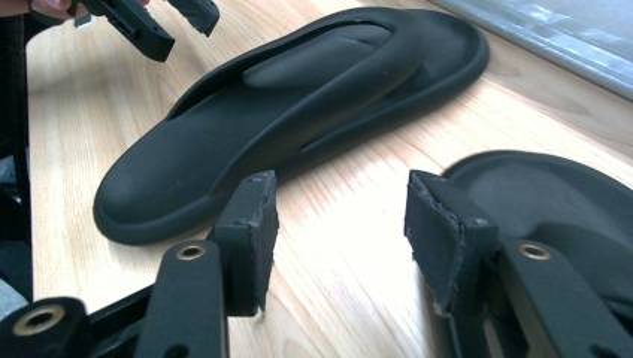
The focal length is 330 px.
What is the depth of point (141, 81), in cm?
30.7
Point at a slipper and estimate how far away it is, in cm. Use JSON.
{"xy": [366, 69], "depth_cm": 17.4}
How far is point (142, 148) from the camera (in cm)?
21.7
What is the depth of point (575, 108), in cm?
20.5
